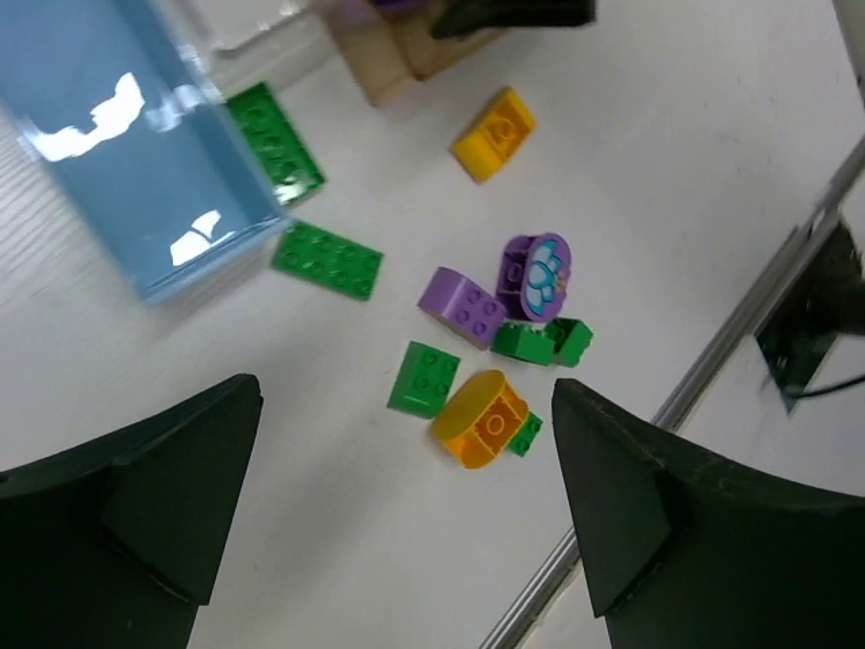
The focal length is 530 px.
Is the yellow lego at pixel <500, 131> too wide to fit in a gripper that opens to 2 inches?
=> no
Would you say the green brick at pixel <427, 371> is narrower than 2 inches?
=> yes
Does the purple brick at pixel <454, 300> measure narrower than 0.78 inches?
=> no
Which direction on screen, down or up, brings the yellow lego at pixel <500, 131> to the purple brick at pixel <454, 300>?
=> down
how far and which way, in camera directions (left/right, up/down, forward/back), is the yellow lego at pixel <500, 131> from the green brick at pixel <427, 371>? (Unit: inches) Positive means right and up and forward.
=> 2, 6, 1
